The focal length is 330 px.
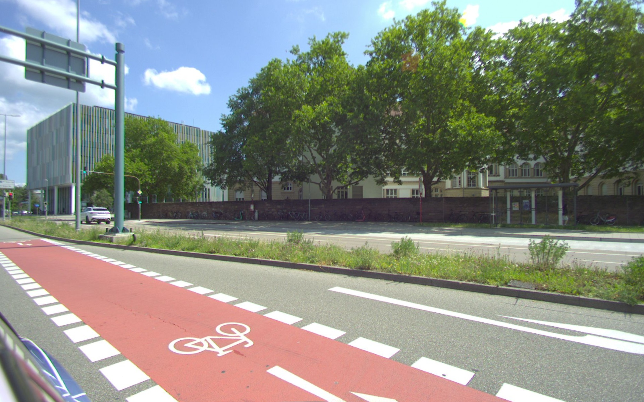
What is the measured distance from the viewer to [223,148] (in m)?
36.6

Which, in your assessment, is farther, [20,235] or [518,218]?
[518,218]

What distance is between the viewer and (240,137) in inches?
1385

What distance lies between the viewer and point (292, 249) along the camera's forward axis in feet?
27.8

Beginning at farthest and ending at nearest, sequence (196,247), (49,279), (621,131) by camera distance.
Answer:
(621,131)
(196,247)
(49,279)

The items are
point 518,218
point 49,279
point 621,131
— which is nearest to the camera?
point 49,279

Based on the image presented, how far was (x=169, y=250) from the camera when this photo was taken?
387 inches

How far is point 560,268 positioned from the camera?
6.14 metres

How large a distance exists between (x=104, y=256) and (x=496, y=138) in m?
22.7

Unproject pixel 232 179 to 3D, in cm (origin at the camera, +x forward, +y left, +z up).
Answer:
(3704, 937, 225)

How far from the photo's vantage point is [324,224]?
30.2m

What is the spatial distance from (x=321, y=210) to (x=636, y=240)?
24.2m

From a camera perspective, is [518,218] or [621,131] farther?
[518,218]

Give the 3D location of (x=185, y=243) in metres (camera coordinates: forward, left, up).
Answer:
(11.65, 4.56, -1.47)

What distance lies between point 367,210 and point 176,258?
81.1 ft

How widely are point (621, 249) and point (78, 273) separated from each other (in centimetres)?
1723

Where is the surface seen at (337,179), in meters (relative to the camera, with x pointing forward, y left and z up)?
(39.08, -2.44, 2.34)

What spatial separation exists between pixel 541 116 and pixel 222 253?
72.6 feet

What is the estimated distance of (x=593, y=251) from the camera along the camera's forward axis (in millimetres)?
11911

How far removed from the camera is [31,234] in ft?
58.9

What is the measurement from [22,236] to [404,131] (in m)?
29.8

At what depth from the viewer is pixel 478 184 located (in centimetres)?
5438

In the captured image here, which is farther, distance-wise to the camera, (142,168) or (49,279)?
(142,168)
